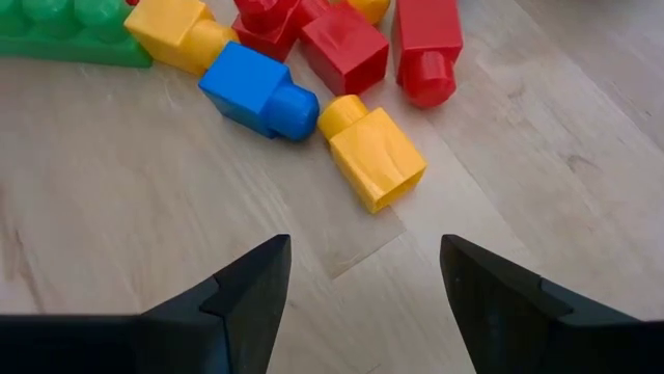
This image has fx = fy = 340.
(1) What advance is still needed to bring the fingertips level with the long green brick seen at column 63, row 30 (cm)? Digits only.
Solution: 12.0
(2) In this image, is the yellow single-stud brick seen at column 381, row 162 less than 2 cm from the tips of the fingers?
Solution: No
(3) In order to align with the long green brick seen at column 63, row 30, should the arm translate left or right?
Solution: left
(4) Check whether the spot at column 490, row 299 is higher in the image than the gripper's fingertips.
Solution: No
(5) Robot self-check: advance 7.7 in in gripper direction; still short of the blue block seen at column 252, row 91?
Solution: No
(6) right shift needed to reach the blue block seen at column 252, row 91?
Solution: No
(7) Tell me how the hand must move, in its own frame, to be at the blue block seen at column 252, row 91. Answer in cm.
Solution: left 5.2, up 4.2, forward 8.2
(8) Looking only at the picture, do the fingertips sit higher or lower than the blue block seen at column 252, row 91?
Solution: Lower
